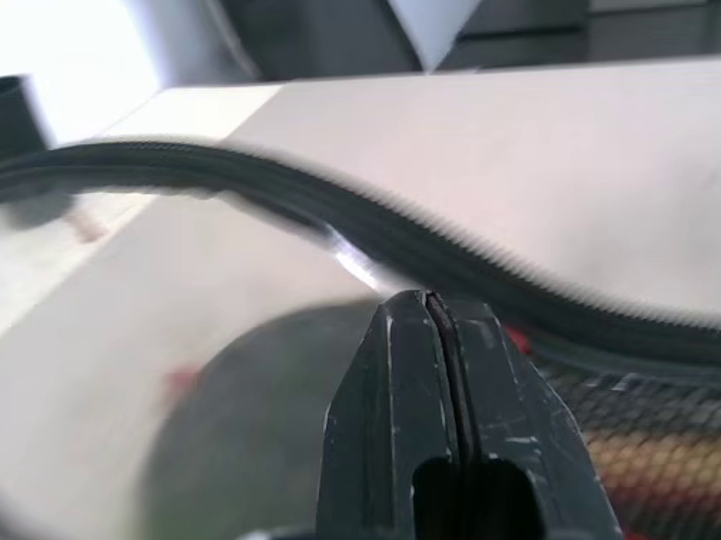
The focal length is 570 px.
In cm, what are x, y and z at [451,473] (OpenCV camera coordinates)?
(1.0, 2.2, 6.1)

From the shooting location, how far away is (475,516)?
2.49 inches

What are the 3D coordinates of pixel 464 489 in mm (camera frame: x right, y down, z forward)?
(11, 24, 62)

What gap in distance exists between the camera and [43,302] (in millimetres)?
440

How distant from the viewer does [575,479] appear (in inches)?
2.33

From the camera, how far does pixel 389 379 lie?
0.225ft

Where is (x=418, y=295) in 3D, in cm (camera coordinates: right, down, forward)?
(0.9, 0.4, 8.8)

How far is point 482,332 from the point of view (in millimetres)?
77

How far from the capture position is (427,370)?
7.0cm

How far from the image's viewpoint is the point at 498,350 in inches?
2.91

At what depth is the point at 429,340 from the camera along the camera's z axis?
0.248ft

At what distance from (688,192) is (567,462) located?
0.411 metres

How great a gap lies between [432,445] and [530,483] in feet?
0.035

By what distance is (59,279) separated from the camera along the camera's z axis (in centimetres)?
46.1

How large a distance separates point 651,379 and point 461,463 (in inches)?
2.82
